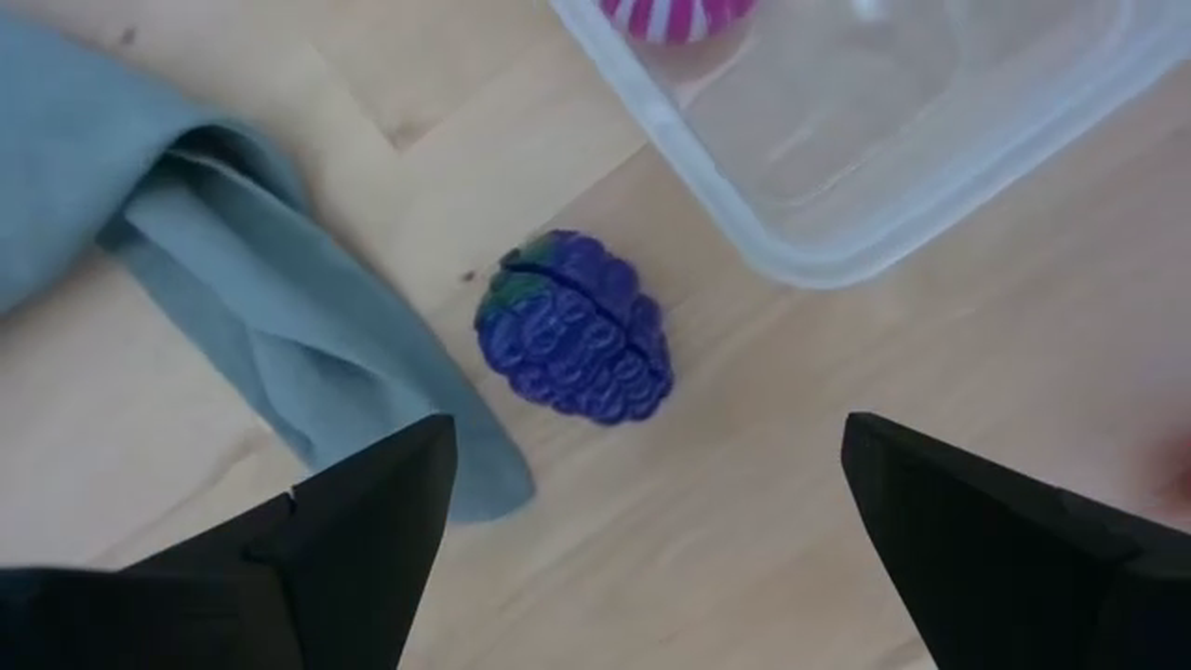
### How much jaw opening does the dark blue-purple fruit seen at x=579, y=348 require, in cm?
5.4 cm

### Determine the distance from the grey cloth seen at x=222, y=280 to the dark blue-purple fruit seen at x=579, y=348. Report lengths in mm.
112 mm

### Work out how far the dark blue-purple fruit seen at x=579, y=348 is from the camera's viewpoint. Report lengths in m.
0.157 m

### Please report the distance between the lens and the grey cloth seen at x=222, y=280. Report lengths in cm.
17.8 cm

